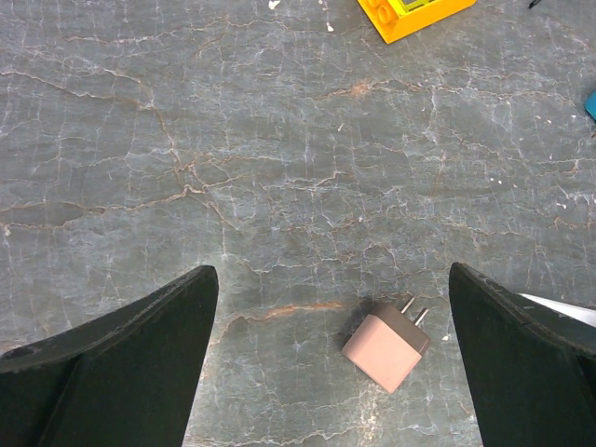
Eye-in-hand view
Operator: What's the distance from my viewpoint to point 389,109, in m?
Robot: 0.313m
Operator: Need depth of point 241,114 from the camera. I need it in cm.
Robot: 30.0cm
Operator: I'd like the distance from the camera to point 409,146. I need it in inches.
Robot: 12.1in
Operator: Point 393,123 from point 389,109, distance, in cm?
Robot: 1.2cm
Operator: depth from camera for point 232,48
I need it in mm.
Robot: 309mm
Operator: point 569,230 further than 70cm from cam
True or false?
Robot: false
